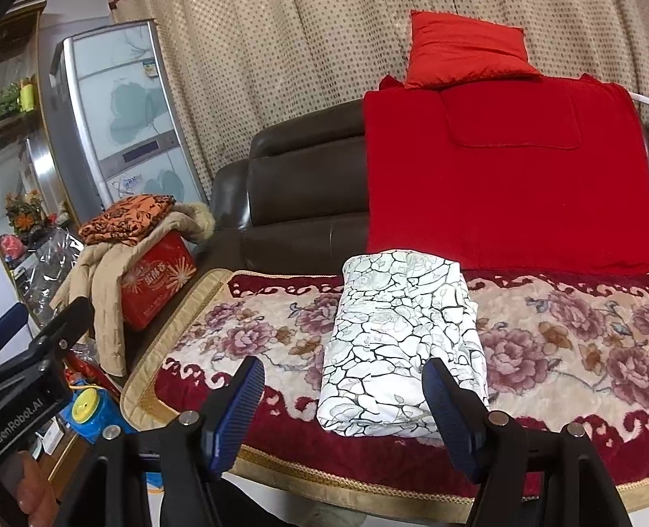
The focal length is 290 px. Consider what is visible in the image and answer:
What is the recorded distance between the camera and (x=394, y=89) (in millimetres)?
696

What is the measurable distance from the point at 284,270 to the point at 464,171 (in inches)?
24.53

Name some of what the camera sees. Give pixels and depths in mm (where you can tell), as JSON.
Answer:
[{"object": "red blanket", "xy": [507, 178], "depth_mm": 540}, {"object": "dark leather sofa", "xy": [298, 197], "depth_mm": 938}, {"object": "floral sofa cover", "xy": [591, 341]}]

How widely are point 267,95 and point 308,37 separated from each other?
11.13 inches

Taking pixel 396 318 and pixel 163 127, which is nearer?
pixel 396 318

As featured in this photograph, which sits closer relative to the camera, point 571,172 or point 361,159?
point 571,172

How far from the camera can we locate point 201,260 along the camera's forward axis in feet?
3.255

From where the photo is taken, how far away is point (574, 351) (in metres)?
0.321

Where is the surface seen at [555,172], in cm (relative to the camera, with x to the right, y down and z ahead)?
(52.9, -22.1, 47.3)

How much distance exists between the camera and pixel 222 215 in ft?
3.720

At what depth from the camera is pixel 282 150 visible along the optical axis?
95.7 cm

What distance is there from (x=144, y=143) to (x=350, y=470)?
1.370 metres

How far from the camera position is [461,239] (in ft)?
1.980

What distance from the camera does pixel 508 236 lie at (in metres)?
0.552

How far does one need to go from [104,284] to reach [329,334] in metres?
0.572

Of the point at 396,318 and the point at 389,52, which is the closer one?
the point at 396,318

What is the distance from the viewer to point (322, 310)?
642mm

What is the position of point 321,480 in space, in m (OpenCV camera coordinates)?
(-0.010, 0.328, 0.339)
